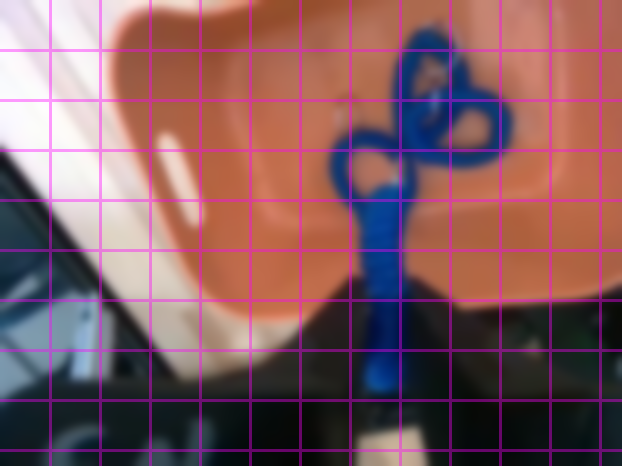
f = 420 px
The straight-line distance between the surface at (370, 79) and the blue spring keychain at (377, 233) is 0.144m.
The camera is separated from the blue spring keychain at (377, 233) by 0.102m.
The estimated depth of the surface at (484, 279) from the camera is 0.181m.
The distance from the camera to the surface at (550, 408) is 0.041m.
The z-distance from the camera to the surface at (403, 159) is 0.228m.
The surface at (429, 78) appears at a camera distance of 0.208m.
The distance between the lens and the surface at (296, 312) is 0.208m.
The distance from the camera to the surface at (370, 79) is 0.221m.
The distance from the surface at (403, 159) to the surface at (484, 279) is 0.081m.
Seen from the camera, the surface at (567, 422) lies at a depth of 0.038m.
